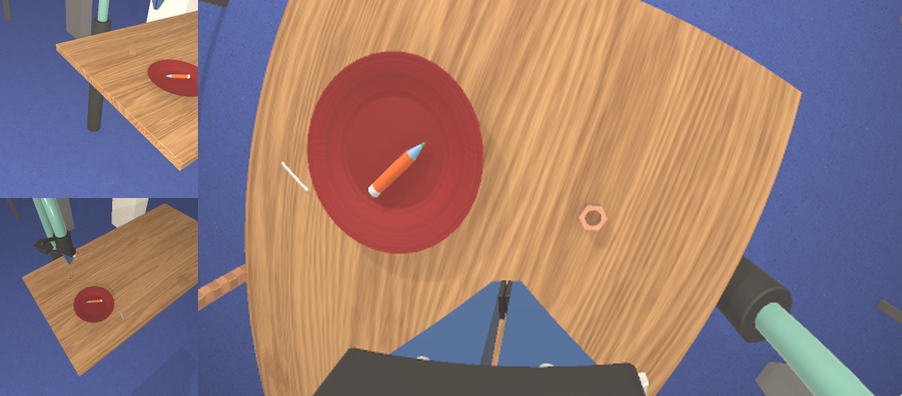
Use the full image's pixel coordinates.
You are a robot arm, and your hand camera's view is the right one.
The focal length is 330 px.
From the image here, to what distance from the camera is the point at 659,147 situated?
331mm

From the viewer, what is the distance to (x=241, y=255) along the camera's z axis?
3.764 ft

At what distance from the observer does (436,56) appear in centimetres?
30.8

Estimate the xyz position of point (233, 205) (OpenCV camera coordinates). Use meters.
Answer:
(-1.519, 0.073, 1.087)

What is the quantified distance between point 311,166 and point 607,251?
35.1cm

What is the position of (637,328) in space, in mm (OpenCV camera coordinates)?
(108, 163, 382)

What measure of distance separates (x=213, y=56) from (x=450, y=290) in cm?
181.3

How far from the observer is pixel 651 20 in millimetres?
300

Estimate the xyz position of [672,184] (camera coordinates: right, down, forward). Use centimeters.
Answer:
(13.1, -1.3, 34.1)

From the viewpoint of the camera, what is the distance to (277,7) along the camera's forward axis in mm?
889

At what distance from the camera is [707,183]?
1.117ft

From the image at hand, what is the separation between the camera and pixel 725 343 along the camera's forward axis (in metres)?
1.233

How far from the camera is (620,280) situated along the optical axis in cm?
36.6

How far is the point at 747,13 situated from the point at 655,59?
1.012 metres

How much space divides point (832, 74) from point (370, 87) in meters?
1.586

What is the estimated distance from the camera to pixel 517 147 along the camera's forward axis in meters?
0.331

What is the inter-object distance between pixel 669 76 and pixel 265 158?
51.8 centimetres
